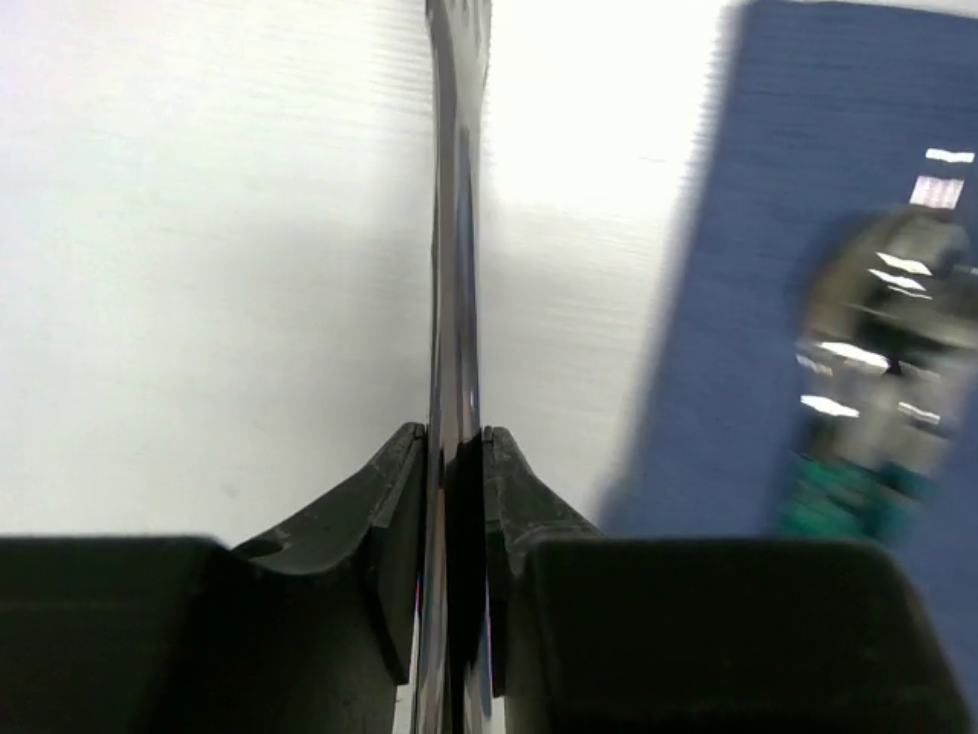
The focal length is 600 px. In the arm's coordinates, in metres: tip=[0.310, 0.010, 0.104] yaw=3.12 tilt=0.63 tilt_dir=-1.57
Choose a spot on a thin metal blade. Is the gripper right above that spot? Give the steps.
Thin metal blade: at (456, 230)
Where the gripper would land: (455, 440)
Error right in the image: about -0.004 m
Error up in the image: about 0.049 m
Image right, in the arm's axes = (cos(yaw), sin(yaw)) = (cos(3.12), sin(3.12)) = (-1.000, 0.022)
Image up, in the arm's axes = (-sin(yaw), cos(yaw)) = (-0.022, -1.000)
Move = error right * image right + error up * image up = -0.004 * (-1.000, 0.022) + 0.049 * (-0.022, -1.000) = (0.003, -0.049) m
Goal = tip + move = (0.310, 0.010) + (0.003, -0.049) = (0.313, -0.039) m
Distance to move = sqrt(0.003^2 + (-0.049)^2) = 0.049 m
Lined up (within 0.02 m)? 0.049 >= 0.02, so no
